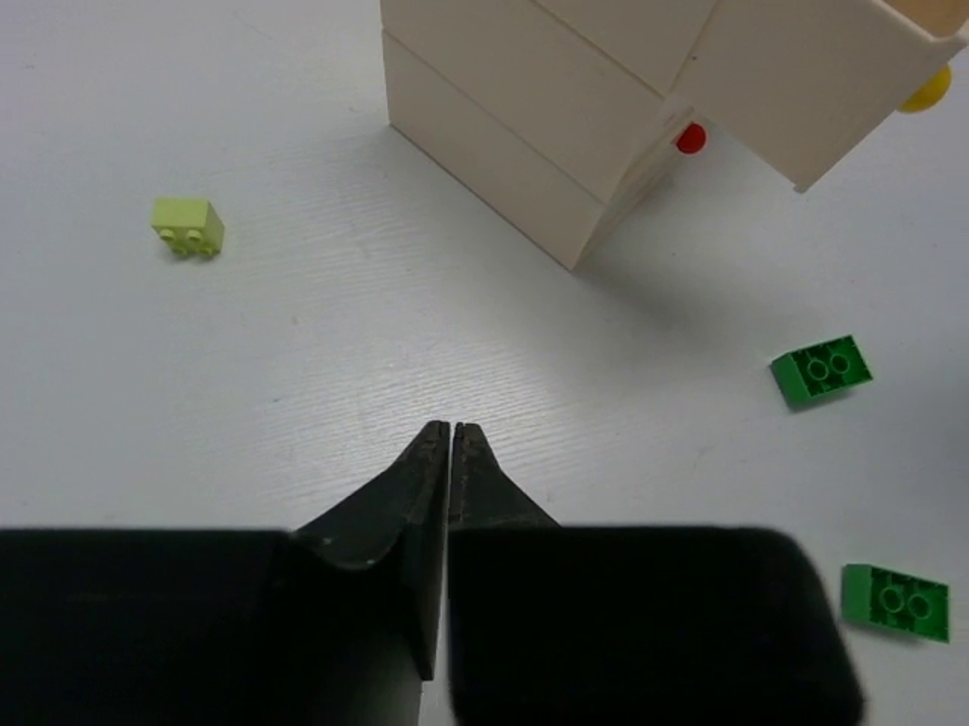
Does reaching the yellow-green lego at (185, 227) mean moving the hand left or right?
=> left
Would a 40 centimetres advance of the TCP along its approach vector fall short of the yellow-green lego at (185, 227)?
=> no
